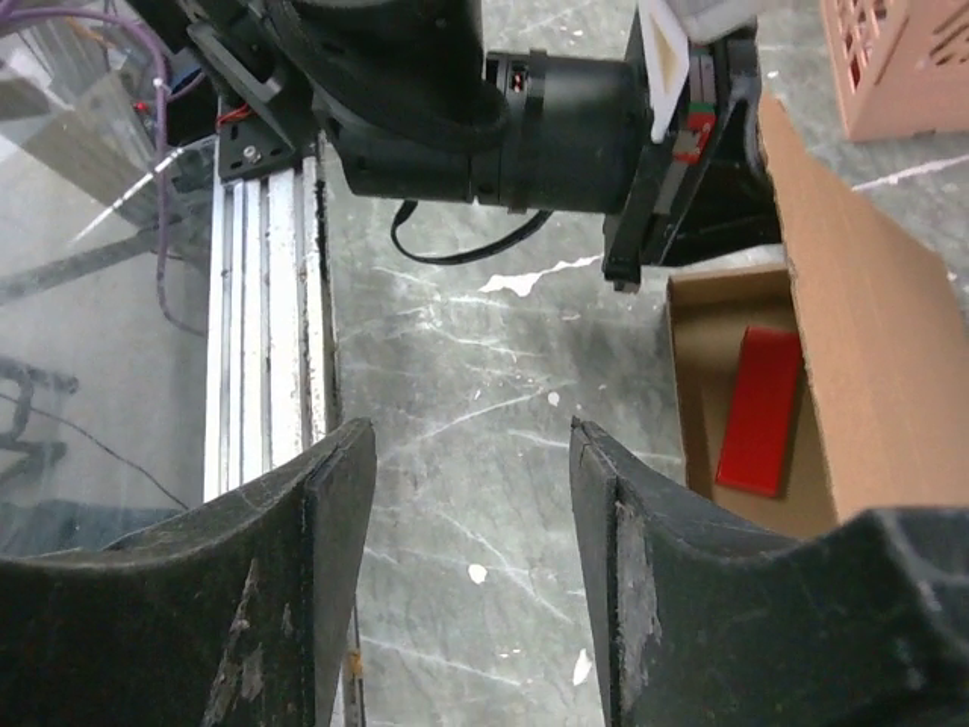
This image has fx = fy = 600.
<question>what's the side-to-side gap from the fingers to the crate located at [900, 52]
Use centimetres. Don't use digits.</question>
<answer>twenty-one centimetres right</answer>
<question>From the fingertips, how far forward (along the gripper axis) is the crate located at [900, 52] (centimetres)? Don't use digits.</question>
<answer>twenty-three centimetres</answer>
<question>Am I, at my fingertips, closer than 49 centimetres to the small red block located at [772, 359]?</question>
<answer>yes</answer>
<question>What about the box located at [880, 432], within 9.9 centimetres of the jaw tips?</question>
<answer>no</answer>
